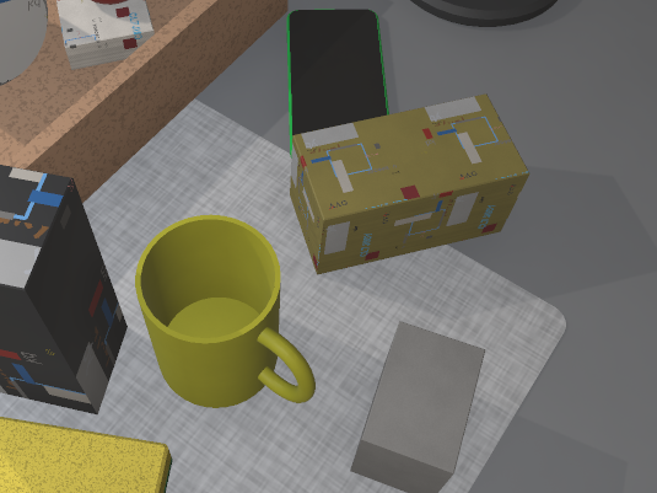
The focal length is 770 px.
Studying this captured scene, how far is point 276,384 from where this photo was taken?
461 millimetres

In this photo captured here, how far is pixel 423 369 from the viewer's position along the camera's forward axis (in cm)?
43.4

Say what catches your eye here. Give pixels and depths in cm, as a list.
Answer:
- box (404, 182): 49.0 cm
- mug (213, 300): 51.3 cm

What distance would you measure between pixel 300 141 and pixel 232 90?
0.140 metres

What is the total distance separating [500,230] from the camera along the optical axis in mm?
559

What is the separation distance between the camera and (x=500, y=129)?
51.7 cm

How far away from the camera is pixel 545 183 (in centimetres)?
58.7

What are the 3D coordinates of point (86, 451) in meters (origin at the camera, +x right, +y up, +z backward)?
(-0.139, -0.118, -0.433)

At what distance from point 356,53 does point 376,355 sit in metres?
0.258

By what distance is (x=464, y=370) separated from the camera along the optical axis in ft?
1.427

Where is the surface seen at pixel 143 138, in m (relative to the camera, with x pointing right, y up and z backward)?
(-0.140, 0.082, -0.572)

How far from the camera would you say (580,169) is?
596 mm

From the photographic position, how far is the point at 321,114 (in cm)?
59.5
